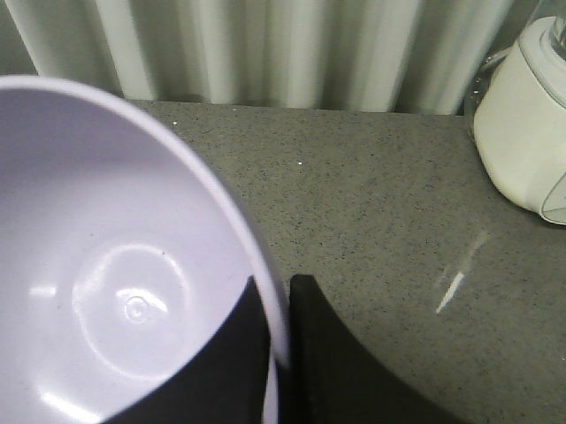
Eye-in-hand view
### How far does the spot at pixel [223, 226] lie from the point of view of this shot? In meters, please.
0.140

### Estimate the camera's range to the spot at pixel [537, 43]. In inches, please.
19.8

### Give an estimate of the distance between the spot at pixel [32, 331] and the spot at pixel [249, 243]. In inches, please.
4.2

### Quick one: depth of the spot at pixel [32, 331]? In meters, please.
0.158

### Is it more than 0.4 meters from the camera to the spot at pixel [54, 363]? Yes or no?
No.

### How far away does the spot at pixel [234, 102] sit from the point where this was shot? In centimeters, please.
70.5

